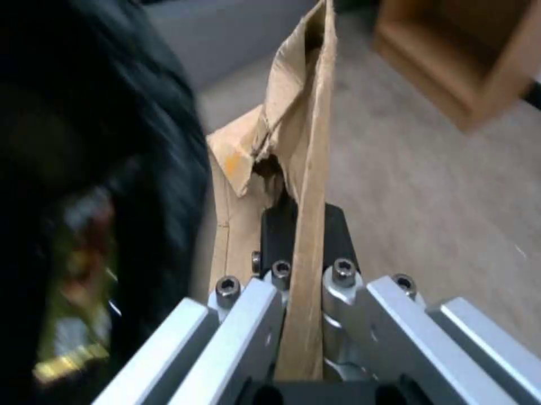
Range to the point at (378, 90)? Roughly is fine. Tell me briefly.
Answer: Measured from the camera, the point at (378, 90) is 34 in away.
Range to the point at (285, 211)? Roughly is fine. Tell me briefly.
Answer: Measured from the camera, the point at (285, 211) is 5 in away.
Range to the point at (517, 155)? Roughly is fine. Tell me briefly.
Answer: Measured from the camera, the point at (517, 155) is 30 in away.
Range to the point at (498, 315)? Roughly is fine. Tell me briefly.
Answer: Measured from the camera, the point at (498, 315) is 21 in away.
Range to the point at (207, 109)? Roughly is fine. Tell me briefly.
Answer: Measured from the camera, the point at (207, 109) is 30 in away.
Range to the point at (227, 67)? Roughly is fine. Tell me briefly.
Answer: Measured from the camera, the point at (227, 67) is 31 in away.
